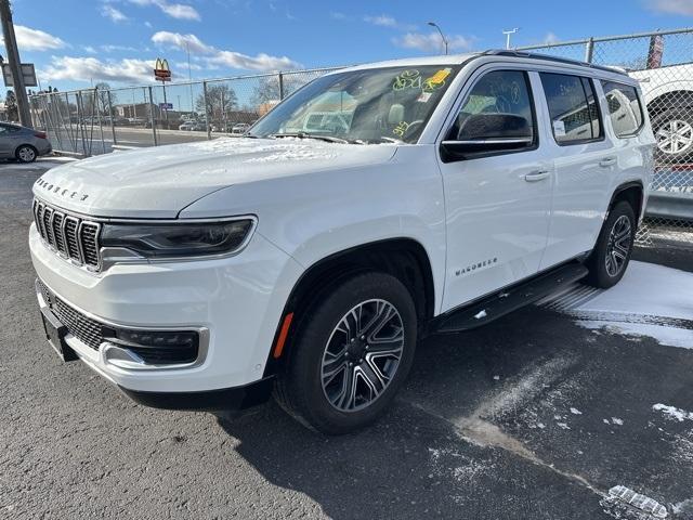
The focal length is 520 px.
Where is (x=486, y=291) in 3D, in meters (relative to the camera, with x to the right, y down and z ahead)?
(0.91, 0.21, 3.38)

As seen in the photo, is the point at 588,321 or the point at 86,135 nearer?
the point at 588,321

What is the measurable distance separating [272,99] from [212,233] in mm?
9512

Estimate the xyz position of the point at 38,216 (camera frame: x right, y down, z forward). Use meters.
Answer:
(-1.68, -0.24, 2.85)

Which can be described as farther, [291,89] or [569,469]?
[291,89]

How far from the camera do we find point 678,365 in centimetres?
356

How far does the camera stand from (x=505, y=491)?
93.4 inches

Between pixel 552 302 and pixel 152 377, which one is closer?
pixel 152 377

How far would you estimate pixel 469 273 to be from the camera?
3.14m

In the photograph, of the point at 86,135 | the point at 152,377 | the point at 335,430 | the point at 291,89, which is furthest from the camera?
the point at 86,135

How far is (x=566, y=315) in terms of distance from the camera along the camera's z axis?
4.41 meters

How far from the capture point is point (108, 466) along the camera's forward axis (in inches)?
100

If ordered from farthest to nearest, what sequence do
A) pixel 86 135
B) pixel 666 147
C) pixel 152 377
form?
pixel 86 135, pixel 666 147, pixel 152 377

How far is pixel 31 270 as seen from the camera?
5.65 m

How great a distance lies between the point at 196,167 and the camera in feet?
8.15

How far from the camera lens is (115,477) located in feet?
8.11

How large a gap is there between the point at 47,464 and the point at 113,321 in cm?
100

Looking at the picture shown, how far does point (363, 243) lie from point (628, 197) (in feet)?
12.1

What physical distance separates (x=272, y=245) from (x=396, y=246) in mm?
789

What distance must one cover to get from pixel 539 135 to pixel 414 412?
2.03m

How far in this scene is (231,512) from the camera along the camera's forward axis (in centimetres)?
226

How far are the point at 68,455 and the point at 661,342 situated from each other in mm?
3973

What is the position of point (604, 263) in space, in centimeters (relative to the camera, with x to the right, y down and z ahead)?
(237, 3, 480)
